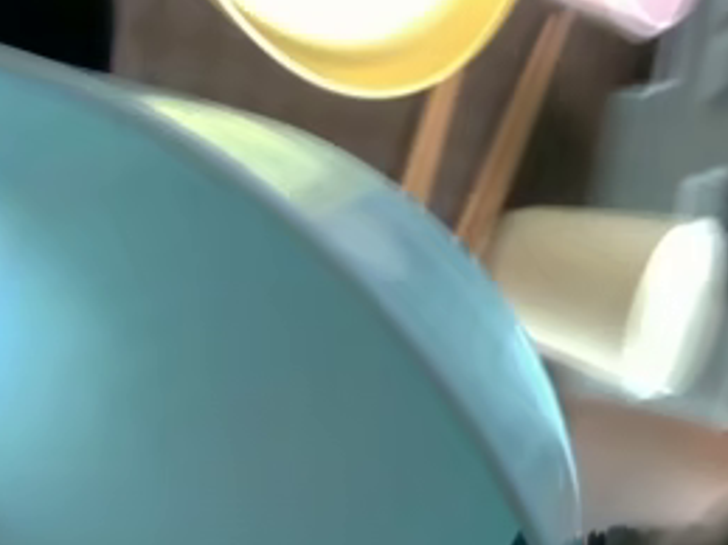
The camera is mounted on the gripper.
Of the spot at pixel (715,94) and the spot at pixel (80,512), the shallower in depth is the spot at pixel (80,512).
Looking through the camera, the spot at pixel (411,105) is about thirteen inches away.
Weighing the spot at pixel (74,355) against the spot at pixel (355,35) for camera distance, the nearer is the spot at pixel (74,355).
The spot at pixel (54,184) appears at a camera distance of four inches.
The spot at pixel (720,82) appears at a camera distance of sixteen inches.
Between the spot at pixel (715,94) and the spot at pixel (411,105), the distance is seven inches.
